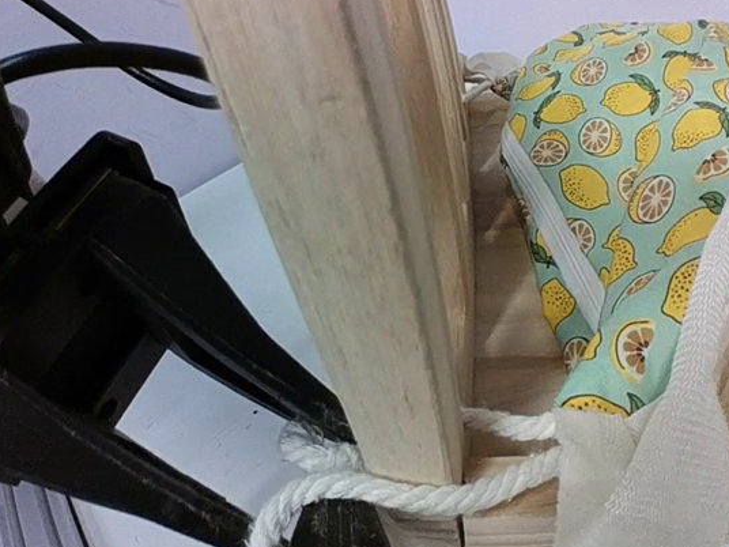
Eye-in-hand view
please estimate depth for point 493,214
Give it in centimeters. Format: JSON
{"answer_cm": 24.1}
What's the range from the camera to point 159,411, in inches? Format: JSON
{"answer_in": 12.3}
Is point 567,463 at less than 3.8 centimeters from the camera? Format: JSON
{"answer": false}
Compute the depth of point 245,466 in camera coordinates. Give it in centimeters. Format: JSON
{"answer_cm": 26.1}
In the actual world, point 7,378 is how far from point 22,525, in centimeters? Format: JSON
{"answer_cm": 26.7}
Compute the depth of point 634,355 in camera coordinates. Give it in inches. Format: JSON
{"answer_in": 4.2}
